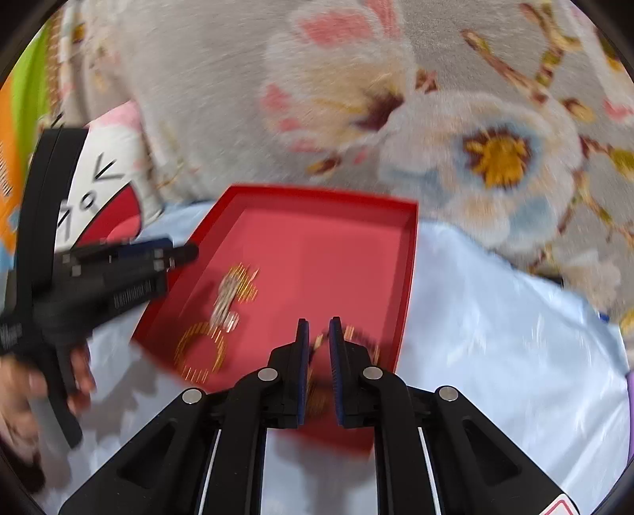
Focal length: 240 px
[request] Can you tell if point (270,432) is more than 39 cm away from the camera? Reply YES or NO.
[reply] NO
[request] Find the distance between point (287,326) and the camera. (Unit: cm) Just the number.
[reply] 23.5
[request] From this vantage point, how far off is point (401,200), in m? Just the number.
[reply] 0.246
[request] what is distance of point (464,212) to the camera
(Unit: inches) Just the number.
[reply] 9.0
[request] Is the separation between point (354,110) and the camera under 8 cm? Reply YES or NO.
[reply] NO
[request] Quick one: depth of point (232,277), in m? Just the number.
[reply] 0.273
